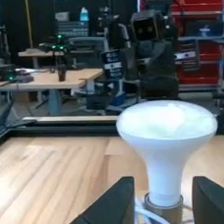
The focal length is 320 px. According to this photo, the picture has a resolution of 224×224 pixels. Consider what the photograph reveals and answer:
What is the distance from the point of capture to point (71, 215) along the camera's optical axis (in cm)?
44.9

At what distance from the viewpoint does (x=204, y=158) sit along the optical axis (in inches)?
24.31

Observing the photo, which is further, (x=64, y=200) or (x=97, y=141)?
(x=97, y=141)

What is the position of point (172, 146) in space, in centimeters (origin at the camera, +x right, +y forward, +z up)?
(5.1, 26.2, -2.9)

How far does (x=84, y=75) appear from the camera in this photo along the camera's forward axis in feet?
8.131

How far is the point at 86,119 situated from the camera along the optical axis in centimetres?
89.4

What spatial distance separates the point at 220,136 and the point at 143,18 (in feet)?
1.114

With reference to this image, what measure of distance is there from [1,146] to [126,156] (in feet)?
1.007

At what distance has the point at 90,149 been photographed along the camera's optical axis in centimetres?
70.7

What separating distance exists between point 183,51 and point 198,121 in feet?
1.128

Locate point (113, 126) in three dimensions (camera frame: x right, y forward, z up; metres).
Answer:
(0.006, 0.838, -0.039)

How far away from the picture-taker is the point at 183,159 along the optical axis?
27.6cm

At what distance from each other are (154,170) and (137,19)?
1.249 feet

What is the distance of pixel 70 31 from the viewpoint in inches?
188.93

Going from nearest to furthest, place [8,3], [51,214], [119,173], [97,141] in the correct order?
[51,214] < [119,173] < [97,141] < [8,3]

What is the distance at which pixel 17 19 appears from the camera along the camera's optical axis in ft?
15.784

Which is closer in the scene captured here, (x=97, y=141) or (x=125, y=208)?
(x=125, y=208)
